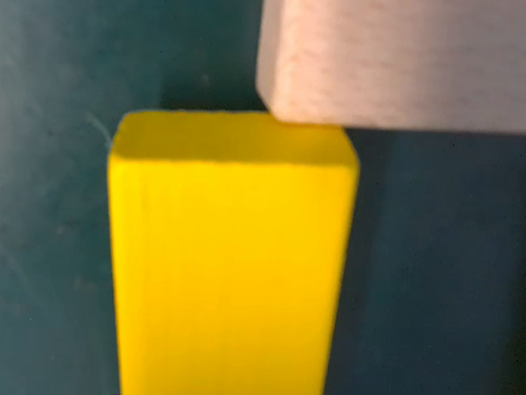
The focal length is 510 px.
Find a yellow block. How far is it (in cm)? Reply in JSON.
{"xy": [232, 190], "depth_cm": 6.3}
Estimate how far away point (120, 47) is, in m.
0.08
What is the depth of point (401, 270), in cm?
9.3
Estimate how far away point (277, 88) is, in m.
0.07
